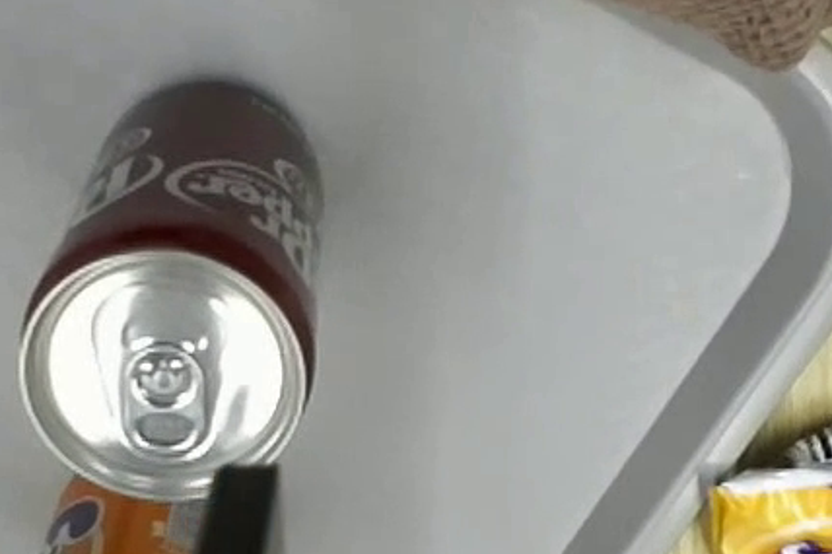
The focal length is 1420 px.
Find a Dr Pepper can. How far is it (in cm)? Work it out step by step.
Pixel: (166, 366)
Edges: (39, 281), (311, 296)
Span in the image = √((311 − 39)² + (296 − 281)²) = 272 px
Actual span ≈ 5.0 cm
Distance from the camera = focal length × actual span ÷ span in the image = 1420 × 5.0 ÷ 272 = 26.1 cm
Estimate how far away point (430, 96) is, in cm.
35.3
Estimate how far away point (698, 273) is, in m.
0.38
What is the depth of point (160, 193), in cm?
27.6
